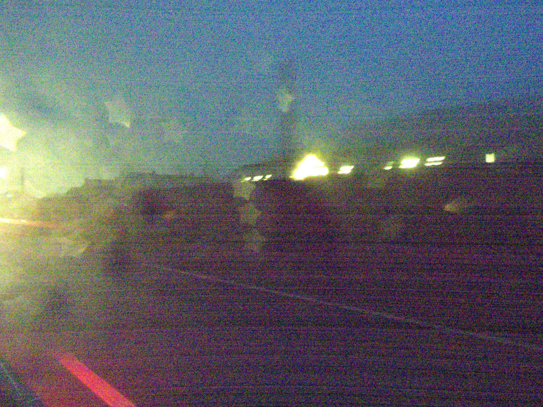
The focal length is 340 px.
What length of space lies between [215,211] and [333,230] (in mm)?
4250

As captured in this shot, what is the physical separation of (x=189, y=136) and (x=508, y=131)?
5.19 metres

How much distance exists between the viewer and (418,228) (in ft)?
21.1

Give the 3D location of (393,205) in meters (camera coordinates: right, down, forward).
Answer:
(2.44, 0.03, 6.76)

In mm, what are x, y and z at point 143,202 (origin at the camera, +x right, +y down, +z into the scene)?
(-5086, -28, 13508)

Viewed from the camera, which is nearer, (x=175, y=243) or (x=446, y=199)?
(x=446, y=199)

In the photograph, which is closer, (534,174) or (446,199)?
(534,174)

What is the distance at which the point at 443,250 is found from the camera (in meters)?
5.91

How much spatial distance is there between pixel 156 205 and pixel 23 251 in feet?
15.7

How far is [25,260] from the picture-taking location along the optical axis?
397 inches

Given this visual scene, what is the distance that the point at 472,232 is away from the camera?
5835mm

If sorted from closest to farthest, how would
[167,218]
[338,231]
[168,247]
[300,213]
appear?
[338,231], [300,213], [168,247], [167,218]

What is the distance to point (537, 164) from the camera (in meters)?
5.22

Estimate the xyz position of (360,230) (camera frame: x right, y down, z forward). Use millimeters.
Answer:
(1918, 564, 7242)

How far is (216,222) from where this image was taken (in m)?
10.5

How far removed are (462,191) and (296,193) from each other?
3669mm

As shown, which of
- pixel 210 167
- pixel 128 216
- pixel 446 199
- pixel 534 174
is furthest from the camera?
pixel 210 167

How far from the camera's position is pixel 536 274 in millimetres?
4467

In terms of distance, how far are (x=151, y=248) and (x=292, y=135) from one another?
7.18 m

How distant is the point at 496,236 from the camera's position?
5.60 m

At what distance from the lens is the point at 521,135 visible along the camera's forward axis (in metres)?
5.40

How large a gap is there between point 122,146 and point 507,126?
18.8 feet

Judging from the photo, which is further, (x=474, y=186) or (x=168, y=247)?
(x=168, y=247)
